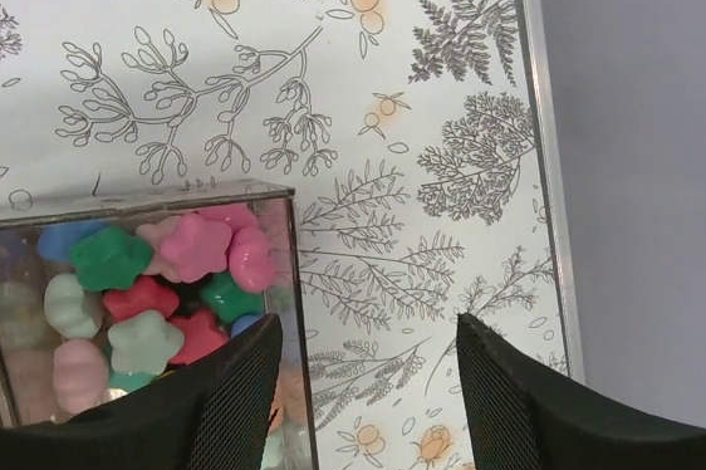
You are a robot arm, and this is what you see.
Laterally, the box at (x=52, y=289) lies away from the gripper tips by 102mm left.
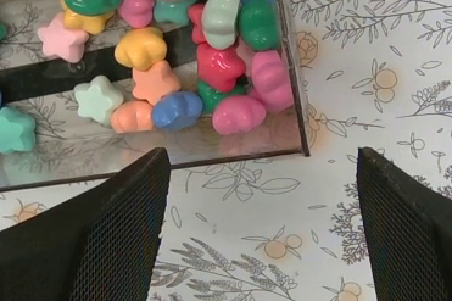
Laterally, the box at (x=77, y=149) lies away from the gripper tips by 97mm left.
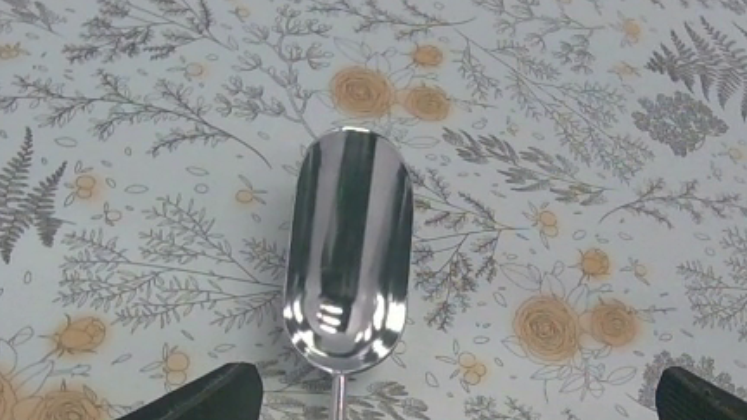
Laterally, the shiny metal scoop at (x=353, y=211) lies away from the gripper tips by 48mm left.
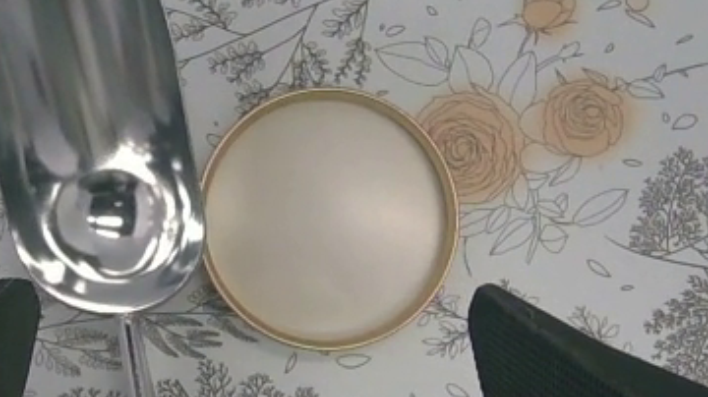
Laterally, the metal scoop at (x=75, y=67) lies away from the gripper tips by 48mm left.
